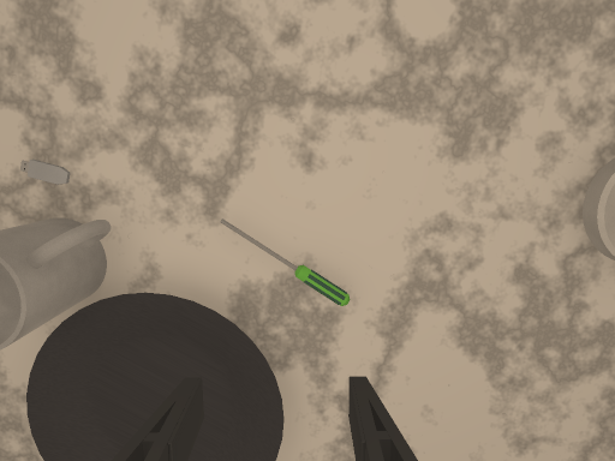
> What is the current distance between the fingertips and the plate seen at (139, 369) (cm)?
about 25.8 centimetres
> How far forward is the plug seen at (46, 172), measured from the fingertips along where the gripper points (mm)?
about 201 millimetres
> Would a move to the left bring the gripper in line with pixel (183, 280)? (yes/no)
yes
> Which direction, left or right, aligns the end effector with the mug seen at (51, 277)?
left
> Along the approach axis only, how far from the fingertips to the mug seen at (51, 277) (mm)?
about 136 millimetres
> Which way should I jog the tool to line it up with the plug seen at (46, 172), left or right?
left
